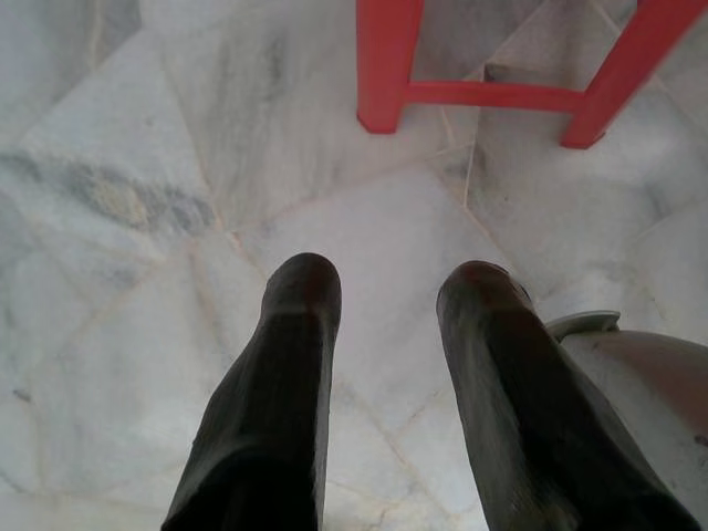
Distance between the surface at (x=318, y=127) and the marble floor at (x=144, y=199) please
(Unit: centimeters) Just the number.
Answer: 29.7
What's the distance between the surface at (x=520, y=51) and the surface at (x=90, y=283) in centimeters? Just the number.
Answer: 74.8
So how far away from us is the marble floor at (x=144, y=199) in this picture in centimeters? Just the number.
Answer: 70.3
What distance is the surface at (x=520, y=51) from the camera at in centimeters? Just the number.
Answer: 64.2
